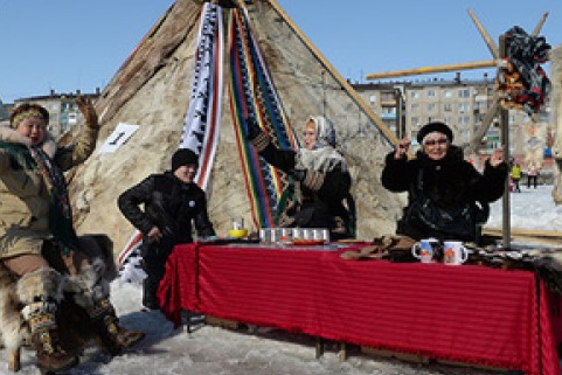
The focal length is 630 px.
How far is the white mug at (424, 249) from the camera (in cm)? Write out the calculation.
Edge pixels: (412, 250), (439, 250)
True span ≈ 14.3 cm
Apparent span = 439 - 412 = 27 px
Distance from the camera = focal length * true span / apparent span = 630 * 14.3 / 27 = 333.7 cm
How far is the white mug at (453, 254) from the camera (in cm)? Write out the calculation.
Edge pixels: (443, 253), (467, 253)
True span ≈ 11.9 cm
Apparent span = 467 - 443 = 24 px
Distance from the camera = focal length * true span / apparent span = 630 * 11.9 / 24 = 312.4 cm
